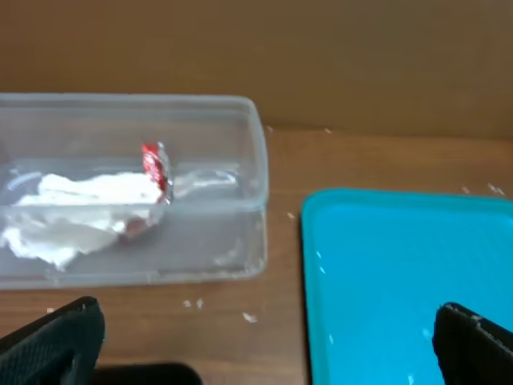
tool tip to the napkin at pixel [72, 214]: 24.5 centimeters
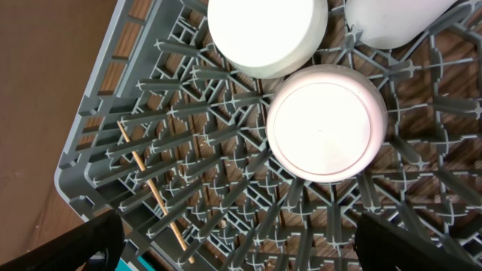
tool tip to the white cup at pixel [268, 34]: 17.7 centimeters
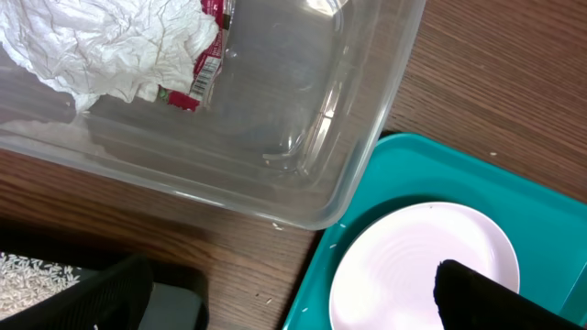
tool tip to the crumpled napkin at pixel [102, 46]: 19.4 centimeters
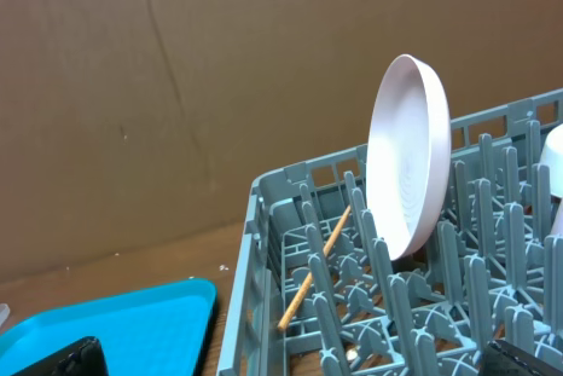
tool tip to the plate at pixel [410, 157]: 32.7 centimeters
